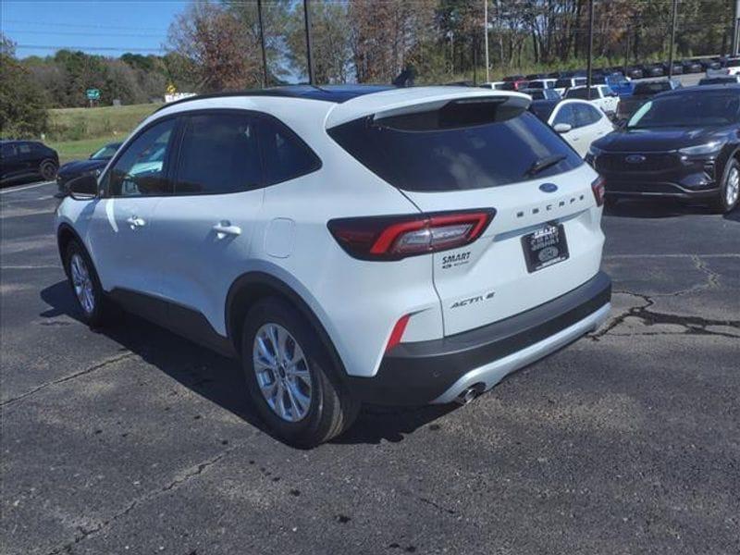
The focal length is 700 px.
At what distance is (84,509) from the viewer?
3.28 m

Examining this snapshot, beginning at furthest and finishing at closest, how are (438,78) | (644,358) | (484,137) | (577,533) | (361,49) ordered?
(438,78)
(361,49)
(644,358)
(484,137)
(577,533)

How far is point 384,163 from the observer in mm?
3148

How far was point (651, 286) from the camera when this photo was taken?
625cm

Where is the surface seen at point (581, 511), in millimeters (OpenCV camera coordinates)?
(897, 992, 2979)

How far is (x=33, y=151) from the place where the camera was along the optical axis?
25578mm

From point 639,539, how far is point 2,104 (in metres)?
51.8

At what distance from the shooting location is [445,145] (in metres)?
3.27

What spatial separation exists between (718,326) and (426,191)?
311 cm

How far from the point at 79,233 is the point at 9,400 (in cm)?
151

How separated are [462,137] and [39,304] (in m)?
5.37

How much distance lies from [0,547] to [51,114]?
54274 millimetres

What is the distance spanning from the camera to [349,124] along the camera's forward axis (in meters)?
3.31

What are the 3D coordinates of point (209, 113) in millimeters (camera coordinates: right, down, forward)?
(-948, -970, 4145)

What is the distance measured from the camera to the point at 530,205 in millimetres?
3287

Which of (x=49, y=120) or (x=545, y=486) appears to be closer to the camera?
(x=545, y=486)

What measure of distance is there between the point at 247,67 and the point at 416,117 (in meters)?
39.6

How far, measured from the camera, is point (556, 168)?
12.0ft

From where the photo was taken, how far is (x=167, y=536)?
303 cm

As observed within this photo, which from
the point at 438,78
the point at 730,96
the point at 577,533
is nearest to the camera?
the point at 577,533

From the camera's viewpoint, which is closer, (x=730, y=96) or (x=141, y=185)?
(x=141, y=185)

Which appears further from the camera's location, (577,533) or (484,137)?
(484,137)

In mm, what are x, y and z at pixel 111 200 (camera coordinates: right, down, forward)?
(-1864, -557, 5059)
